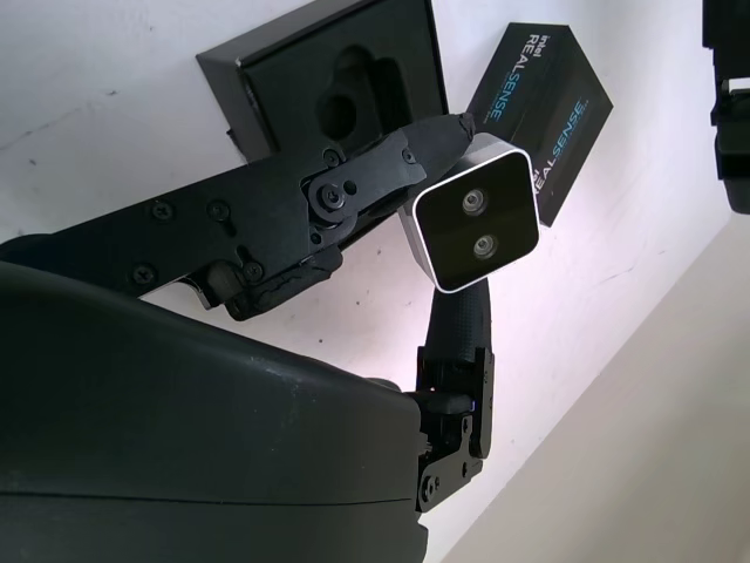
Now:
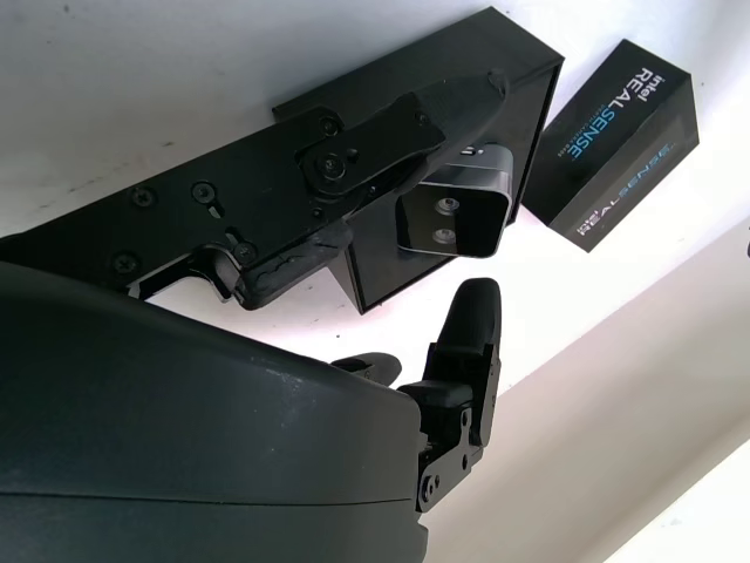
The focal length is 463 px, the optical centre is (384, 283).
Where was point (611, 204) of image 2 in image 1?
[549, 165]
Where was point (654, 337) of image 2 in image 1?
[682, 375]
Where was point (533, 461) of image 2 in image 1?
[596, 540]
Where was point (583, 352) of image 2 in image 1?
[613, 407]
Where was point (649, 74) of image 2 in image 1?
[537, 37]
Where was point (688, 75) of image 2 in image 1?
[567, 27]
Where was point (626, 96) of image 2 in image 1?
[524, 59]
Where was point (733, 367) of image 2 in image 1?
out of view
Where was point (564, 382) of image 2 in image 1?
[603, 443]
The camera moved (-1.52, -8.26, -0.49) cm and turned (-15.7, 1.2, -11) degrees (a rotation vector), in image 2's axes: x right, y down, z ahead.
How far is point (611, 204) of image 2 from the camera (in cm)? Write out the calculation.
In image 1: (549, 165)
Lens distortion: small
Corrected for the turn = (549, 165) rotated by (15.7, -1.2, 11) degrees = (589, 57)
Parallax in y = 57 - 204 = -147 px
Pixels from centre = 57 - 283 = -226 px
Depth = (focal length · move down - pixels from centre · move ahead) / parallax = (463 · (-8.26) - (-226) · (-0.49)) / (-147) = (-3824.38 - 110.74) / (-147) = -3935.12 / (-147) = 26.8 cm
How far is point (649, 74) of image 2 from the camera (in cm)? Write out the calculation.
In image 1: (537, 37)
Lens distortion: small
Corrected for the turn = (537, 37) rotated by (15.7, -1.2, 11) degrees = (623, -111)
Parallax in y = -111 - 74 = -185 px
Pixels from centre = -111 - 283 = -394 px
Depth = (focal length · move down - pixels from centre · move ahead) / parallax = (463 · (-8.26) - (-394) · (-0.49)) / (-185) = (-3824.38 - 193.06) / (-185) = -4017.44 / (-185) = 21.7 cm
